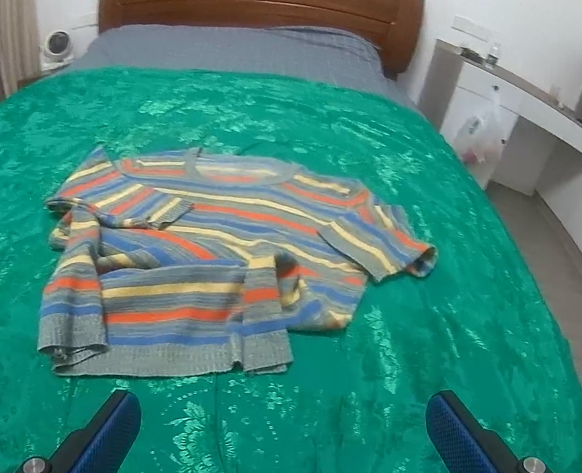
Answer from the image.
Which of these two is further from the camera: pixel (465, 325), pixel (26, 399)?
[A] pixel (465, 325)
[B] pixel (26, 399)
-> [A]
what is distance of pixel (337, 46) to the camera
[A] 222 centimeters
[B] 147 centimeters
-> [B]
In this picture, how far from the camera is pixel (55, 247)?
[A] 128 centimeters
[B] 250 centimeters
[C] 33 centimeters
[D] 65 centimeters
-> [C]
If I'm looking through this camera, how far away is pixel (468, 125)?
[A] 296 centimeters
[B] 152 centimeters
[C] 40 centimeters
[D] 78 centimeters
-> [B]
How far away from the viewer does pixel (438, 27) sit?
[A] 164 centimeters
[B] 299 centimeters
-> [A]
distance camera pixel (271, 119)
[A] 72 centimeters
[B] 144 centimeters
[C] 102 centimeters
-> [A]
